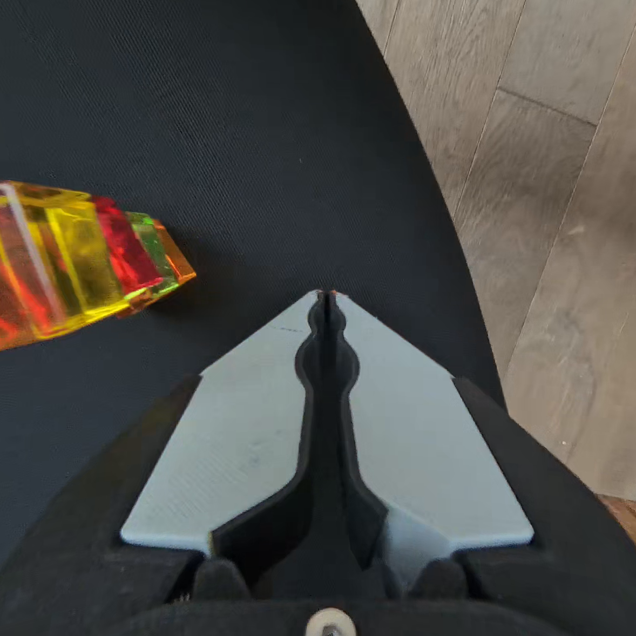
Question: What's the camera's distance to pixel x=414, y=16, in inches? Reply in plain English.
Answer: Seen from the camera, pixel x=414, y=16 lies at a depth of 23.5 inches.

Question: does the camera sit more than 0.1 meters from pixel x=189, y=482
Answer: nope

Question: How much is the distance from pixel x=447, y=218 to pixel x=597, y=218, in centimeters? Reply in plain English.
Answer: The 3D distance between pixel x=447, y=218 and pixel x=597, y=218 comes to 60.1 centimeters.

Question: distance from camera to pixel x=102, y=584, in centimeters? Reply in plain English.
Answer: Measured from the camera, pixel x=102, y=584 is 5.7 centimeters away.

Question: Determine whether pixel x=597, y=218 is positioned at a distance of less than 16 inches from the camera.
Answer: nope

